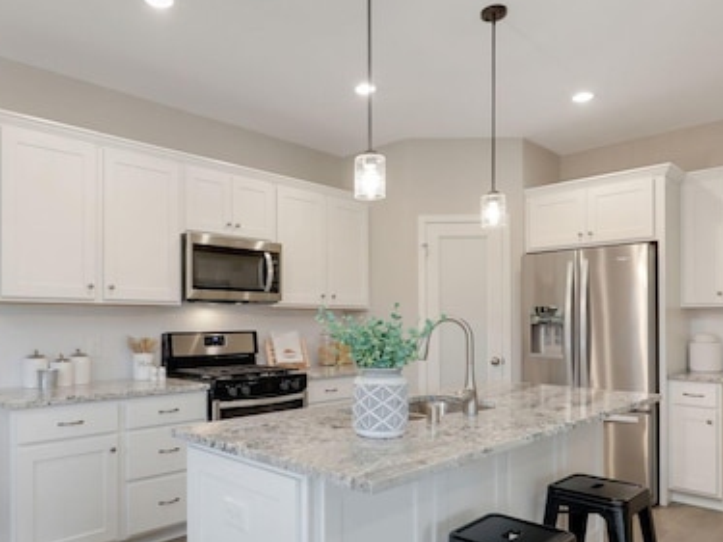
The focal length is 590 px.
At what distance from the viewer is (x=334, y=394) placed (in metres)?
4.32

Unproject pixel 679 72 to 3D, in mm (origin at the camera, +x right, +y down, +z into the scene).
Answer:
(1893, -1180, 3831)

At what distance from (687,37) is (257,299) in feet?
9.55

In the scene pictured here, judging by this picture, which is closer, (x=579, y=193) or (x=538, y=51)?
(x=538, y=51)

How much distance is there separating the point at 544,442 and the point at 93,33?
9.79 feet

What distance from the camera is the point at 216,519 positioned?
71.1 inches

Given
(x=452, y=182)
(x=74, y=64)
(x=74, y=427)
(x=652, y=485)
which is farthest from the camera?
(x=452, y=182)

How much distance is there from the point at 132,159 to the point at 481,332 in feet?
9.77

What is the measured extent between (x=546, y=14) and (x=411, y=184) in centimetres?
209

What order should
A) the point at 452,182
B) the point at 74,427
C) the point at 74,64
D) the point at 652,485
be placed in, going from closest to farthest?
the point at 74,427 → the point at 74,64 → the point at 652,485 → the point at 452,182

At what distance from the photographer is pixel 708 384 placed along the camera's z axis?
416 centimetres

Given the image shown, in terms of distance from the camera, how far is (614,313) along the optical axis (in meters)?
4.32

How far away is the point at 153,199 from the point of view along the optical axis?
3.58 meters

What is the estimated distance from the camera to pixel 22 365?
125 inches

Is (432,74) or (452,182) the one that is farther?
(452,182)

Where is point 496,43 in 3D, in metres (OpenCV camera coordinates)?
(0.71, -1.22, 3.36)

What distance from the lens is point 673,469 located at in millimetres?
4261

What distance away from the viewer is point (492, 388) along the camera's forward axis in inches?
125

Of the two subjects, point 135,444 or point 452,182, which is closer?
point 135,444

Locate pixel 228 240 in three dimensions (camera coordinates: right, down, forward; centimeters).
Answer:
(-91, -20, 393)

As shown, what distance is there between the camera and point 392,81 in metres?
3.83

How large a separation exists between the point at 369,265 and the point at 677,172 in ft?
7.80

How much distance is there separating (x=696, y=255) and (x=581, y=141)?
1307mm
